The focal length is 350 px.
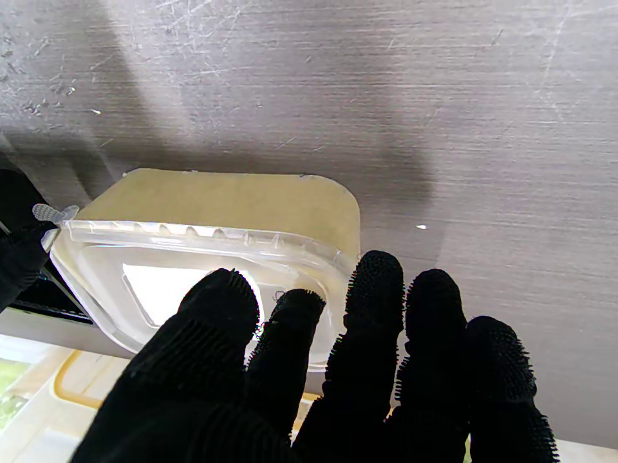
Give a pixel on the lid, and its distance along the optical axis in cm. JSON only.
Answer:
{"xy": [179, 271], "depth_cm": 16.9}

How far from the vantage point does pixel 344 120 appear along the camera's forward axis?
156 millimetres

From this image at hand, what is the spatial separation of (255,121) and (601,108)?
0.139 meters

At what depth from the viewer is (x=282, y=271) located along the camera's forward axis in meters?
0.149

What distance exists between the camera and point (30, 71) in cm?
17.8

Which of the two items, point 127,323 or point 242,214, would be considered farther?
point 127,323

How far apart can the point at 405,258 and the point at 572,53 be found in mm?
126

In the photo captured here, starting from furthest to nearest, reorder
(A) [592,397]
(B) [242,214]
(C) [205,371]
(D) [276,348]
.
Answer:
(A) [592,397] → (B) [242,214] → (D) [276,348] → (C) [205,371]

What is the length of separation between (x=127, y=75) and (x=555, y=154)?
0.191 m

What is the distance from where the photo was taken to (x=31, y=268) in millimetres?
179

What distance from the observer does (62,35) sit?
0.160 meters

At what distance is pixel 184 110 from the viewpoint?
173 millimetres

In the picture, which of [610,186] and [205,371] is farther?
[610,186]

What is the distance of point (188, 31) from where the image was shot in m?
0.145

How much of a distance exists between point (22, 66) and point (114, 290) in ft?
0.387

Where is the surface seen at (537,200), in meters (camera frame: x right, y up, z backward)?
(0.107, 0.014, -0.160)

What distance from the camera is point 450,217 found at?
0.180 metres

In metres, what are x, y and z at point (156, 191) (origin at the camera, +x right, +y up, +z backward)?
(-0.076, 0.020, -0.180)
